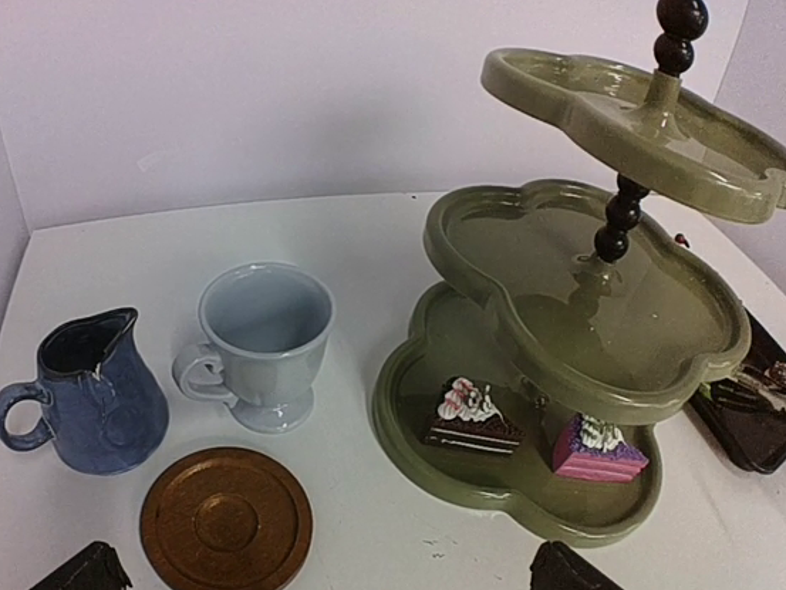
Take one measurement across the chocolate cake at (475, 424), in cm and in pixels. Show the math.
True span ≈ 4.8 cm
Edges: (472, 449), (481, 383)
Span in pixels = √((481 − 472)² + (449 − 383)²) = 67 px
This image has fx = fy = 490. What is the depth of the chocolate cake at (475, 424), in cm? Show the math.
Distance from the camera = focal length × true span / span in pixels = 490 × 4.8 / 67 = 35.1 cm
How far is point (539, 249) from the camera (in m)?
0.32
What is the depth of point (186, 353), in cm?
28.3
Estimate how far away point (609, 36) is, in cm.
53.1
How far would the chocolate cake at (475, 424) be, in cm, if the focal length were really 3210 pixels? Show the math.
Distance from the camera = focal length × true span / span in pixels = 3210 × 4.8 / 67 = 230.0 cm
